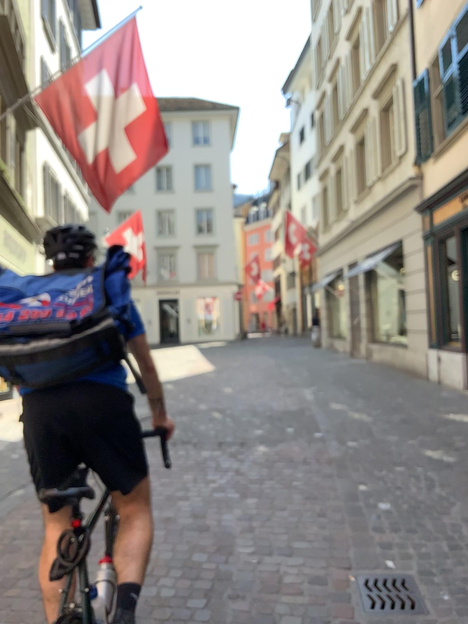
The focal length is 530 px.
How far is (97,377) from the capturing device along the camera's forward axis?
5.65 feet

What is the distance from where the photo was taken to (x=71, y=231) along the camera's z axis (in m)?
2.19

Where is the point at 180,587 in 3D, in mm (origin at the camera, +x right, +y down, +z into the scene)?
(-292, 1481, 2814)

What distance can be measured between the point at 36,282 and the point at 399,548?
2.66m

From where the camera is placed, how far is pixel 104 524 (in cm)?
164

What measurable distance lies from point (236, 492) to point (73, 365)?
2912mm

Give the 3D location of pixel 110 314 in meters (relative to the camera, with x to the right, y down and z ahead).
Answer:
(-0.42, 0.01, 1.75)

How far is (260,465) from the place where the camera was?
484cm

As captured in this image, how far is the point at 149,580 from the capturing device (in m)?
2.89

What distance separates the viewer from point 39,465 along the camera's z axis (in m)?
1.71

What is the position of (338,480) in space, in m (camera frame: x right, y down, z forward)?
(0.87, 1.42, 4.41)

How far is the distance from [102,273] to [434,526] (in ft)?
9.57

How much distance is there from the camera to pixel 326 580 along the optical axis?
9.41ft

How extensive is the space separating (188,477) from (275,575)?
5.76 ft

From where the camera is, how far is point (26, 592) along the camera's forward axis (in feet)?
9.28

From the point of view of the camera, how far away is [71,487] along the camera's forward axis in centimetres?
162
